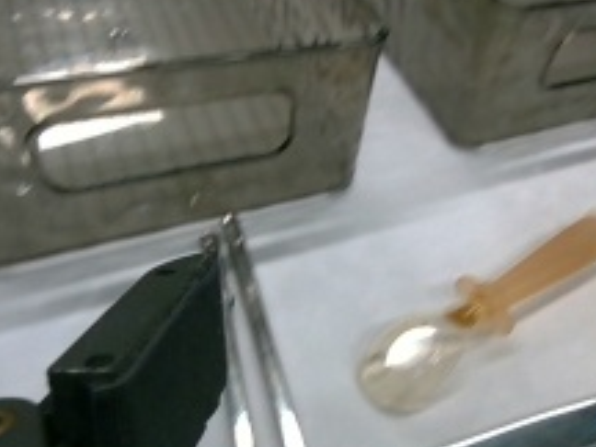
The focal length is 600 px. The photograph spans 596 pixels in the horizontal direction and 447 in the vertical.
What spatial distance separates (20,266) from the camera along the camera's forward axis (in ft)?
0.745

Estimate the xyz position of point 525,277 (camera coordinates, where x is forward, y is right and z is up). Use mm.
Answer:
(221, 88, -21)

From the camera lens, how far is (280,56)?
0.193 meters

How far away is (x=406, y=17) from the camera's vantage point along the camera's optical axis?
29.4 cm

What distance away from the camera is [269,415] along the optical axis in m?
0.194

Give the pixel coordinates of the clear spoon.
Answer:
[487, 315]

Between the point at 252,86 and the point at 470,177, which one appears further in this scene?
the point at 470,177

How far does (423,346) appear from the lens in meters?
0.212

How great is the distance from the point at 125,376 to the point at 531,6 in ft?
0.707

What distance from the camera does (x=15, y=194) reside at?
0.202 metres

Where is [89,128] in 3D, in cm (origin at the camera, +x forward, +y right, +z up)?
(27.3, -8.8, 4.1)

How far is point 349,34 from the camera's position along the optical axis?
0.234 meters

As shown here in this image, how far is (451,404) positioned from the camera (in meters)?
0.198

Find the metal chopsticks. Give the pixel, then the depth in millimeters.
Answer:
(274, 382), 202 millimeters

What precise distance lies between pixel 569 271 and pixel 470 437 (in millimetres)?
81

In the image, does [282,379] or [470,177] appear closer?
[282,379]

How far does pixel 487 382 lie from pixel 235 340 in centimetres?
9.0

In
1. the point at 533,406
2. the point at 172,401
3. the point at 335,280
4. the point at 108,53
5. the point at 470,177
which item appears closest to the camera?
the point at 172,401

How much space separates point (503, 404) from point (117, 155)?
184 millimetres
